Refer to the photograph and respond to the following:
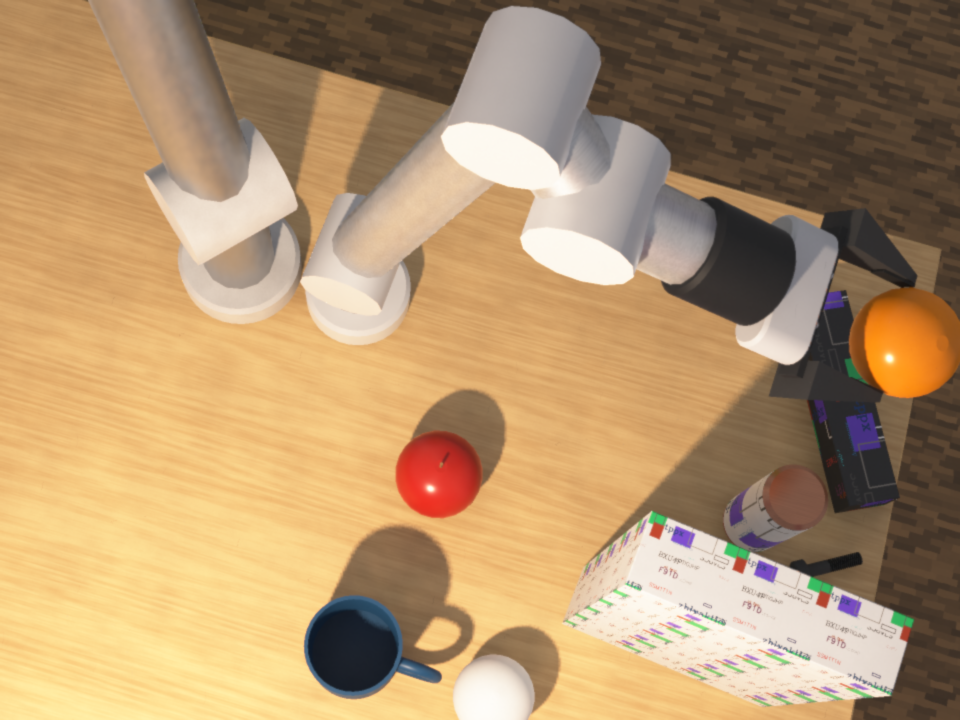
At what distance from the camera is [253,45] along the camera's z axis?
7.435ft

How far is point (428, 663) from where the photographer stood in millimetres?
1135

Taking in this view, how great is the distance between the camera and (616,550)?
0.984m

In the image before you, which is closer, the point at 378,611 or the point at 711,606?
the point at 711,606

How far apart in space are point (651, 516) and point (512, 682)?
264mm

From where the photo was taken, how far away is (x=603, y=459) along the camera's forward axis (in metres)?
1.196

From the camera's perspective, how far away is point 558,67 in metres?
0.742

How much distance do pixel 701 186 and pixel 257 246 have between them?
434 mm

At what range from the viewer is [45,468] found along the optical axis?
45.47 inches

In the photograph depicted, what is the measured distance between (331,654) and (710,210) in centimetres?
52.8

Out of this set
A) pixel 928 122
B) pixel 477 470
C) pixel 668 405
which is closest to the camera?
pixel 477 470

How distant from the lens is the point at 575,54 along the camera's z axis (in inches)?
29.45

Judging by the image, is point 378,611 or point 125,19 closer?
point 125,19

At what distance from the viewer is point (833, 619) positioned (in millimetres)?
871

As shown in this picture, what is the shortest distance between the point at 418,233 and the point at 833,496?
48.3 centimetres

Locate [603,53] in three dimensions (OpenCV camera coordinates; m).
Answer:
(0.213, -0.528, 2.314)

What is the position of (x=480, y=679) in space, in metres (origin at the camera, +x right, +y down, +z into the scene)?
(0.000, 0.256, 1.075)

